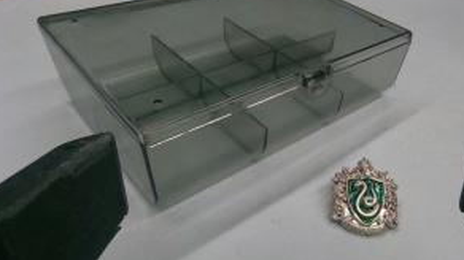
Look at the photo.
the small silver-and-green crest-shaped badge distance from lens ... 174 mm
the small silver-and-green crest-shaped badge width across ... 32 mm
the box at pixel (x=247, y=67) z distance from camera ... 259 mm
